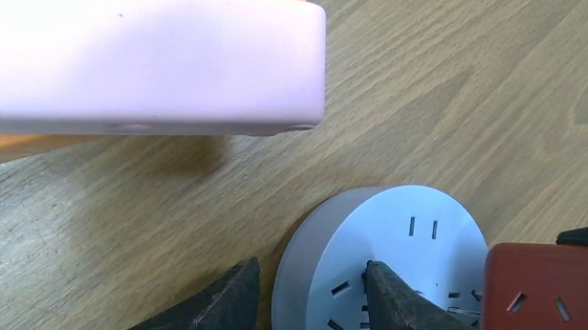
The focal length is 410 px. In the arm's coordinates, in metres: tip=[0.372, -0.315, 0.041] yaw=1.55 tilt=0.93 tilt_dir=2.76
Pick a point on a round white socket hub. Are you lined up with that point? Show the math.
Round white socket hub: at (409, 269)
Where the gripper would land if lowered vertically: (311, 267)
Offset right in the picture: about 0.039 m
Offset up in the picture: about -0.003 m
Picture right, in the arm's axes = (cos(yaw), sin(yaw)) = (cos(1.55), sin(1.55)) = (0.021, 1.000)
Picture up, in the arm's axes = (-sin(yaw), cos(yaw)) = (-1.000, 0.021)
Move = offset right * picture right + offset up * picture up = 0.039 * (0.021, 1.000) + (-0.003) * (-1.000, 0.021) = (0.004, 0.039) m
Target = tip + move = (0.372, -0.315) + (0.004, 0.039) = (0.376, -0.276) m
Length of the move = sqrt(0.004^2 + 0.039^2) = 0.039 m
Lined up (within 0.02 m)? 0.039 >= 0.02, so no
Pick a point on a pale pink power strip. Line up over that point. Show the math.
Pale pink power strip: at (147, 60)
Where the gripper would land if lowered vertically: (311, 267)
Offset right in the picture: about -0.055 m
Offset up in the picture: about 0.050 m
Picture right, in the arm's axes = (cos(yaw), sin(yaw)) = (cos(1.55), sin(1.55)) = (0.021, 1.000)
Picture up, in the arm's axes = (-sin(yaw), cos(yaw)) = (-1.000, 0.021)
Move = offset right * picture right + offset up * picture up = -0.055 * (0.021, 1.000) + 0.050 * (-1.000, 0.021) = (-0.051, -0.054) m
Target = tip + move = (0.372, -0.315) + (-0.051, -0.054) = (0.321, -0.369) m
Length of the move = sqrt((-0.051)^2 + (-0.054)^2) = 0.074 m
Lined up before the move (within 0.02 m)? 0.074 >= 0.02, so no
